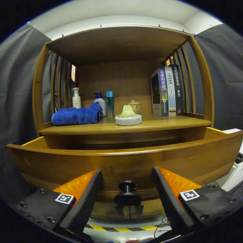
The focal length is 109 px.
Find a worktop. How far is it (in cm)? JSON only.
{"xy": [170, 125], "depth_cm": 27.2}
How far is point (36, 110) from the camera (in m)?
0.266
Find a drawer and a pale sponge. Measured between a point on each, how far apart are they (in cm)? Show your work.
Drawer: pixel (126, 162), depth ≈ 14.2 cm
Pale sponge: pixel (128, 117), depth ≈ 31.0 cm
Gap in the image plane ≈ 8.0 cm
Depth gap = 31.0 - 14.2 = 16.8 cm
Total distance = √(gap in the image plane² + depth gap²) = √(8.0² + 16.8²) = 18.6 cm
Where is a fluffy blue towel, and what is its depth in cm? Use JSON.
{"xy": [76, 115], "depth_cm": 35.0}
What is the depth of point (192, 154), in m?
0.144
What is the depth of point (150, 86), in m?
0.619
